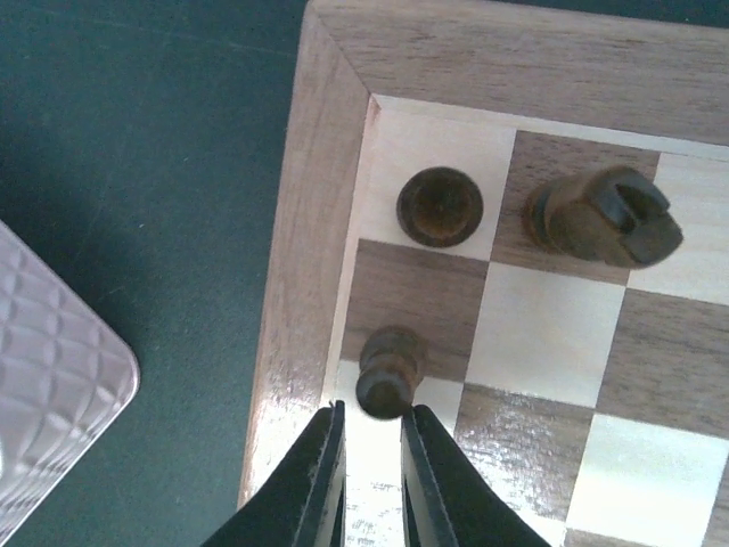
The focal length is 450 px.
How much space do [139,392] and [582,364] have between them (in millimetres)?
134

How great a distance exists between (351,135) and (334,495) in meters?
0.075

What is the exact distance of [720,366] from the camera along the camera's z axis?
0.098m

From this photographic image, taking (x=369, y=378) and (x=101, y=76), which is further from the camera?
(x=101, y=76)

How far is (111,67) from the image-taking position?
13.4cm

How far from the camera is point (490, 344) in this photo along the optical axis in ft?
0.343

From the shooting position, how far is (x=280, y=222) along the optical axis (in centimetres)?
10.8

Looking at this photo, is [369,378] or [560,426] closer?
[369,378]

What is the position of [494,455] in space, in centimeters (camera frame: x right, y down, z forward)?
(3.3, 4.4, 10.8)

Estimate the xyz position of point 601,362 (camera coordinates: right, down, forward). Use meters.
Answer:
(0.056, 0.020, 0.102)

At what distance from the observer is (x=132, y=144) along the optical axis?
13.6cm

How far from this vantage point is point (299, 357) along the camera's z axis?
0.365 ft

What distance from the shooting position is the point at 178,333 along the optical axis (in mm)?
143

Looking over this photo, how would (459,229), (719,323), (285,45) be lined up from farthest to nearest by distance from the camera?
(285,45), (719,323), (459,229)

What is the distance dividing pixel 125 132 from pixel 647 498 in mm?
173

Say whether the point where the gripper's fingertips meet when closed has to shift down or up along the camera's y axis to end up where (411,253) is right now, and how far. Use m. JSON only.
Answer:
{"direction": "up", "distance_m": 0.038}

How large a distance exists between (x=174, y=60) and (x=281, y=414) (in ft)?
0.349

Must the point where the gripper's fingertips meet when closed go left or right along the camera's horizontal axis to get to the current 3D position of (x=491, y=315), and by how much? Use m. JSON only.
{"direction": "right", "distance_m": 0.028}

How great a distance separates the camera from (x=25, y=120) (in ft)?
0.460

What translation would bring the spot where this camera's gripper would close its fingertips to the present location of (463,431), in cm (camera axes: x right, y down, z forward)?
(2.2, 0.5, 1.3)

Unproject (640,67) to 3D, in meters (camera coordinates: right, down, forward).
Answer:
(0.059, -0.043, 0.092)

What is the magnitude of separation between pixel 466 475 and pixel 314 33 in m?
0.095

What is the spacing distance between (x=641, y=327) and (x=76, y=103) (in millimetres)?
169

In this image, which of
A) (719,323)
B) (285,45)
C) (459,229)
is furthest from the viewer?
(285,45)

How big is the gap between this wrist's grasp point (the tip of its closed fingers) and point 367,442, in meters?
0.019

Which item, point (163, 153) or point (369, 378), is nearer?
point (369, 378)

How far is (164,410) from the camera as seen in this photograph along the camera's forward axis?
147 millimetres
